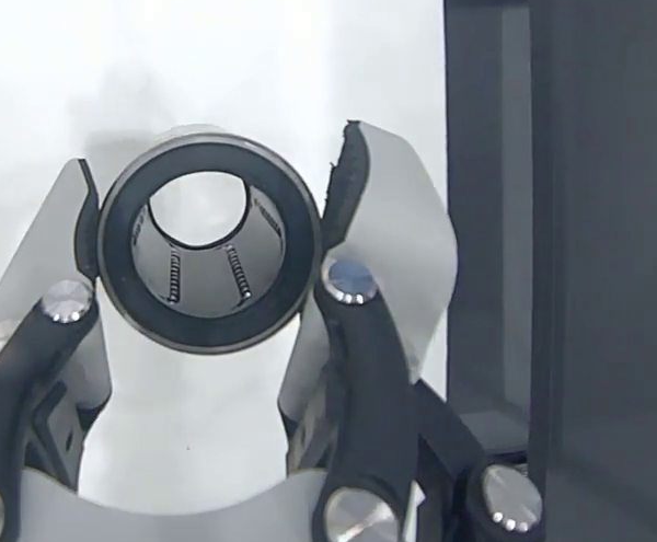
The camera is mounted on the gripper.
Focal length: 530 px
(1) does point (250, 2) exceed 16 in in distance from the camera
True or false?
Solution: false
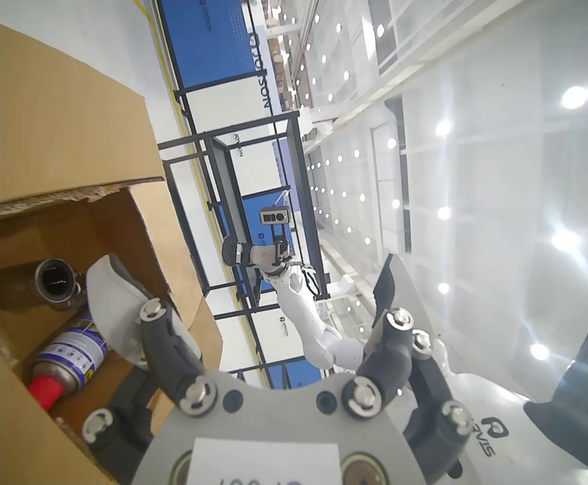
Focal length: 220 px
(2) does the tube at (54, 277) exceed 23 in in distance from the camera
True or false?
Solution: false
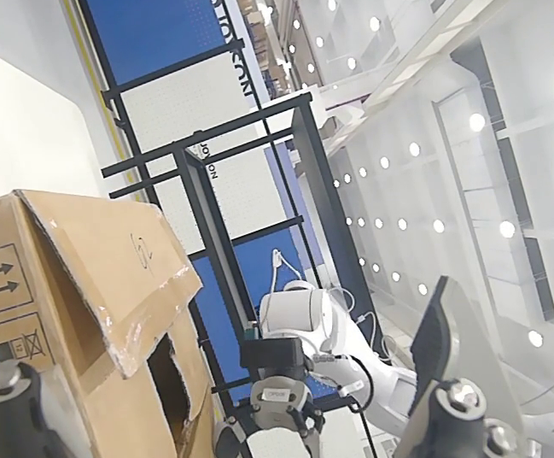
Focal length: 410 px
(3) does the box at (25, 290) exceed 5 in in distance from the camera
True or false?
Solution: true
